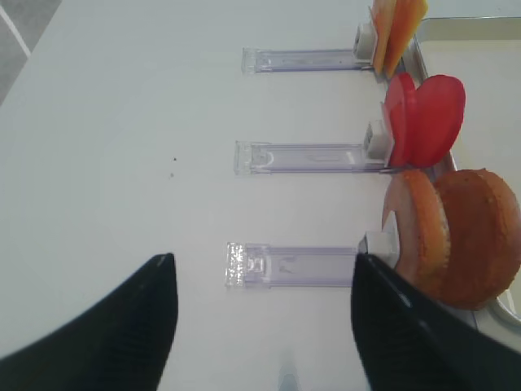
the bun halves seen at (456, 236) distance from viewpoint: 27.8 cm
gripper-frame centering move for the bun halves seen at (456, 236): 13.5 cm right, then 6.9 cm down
